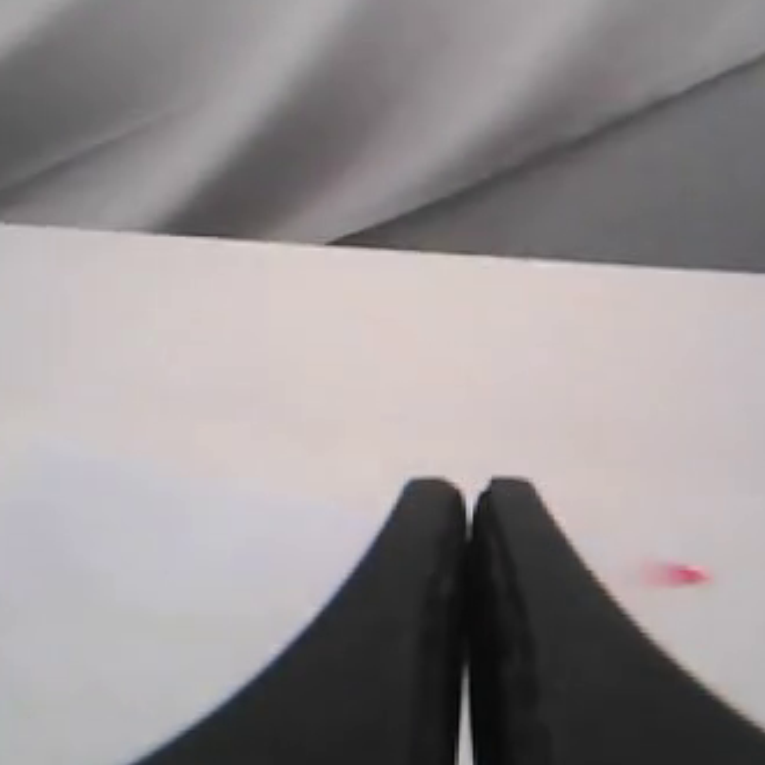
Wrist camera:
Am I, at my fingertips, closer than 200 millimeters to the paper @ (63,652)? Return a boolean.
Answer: False
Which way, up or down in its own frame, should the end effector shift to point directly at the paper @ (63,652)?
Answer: Down
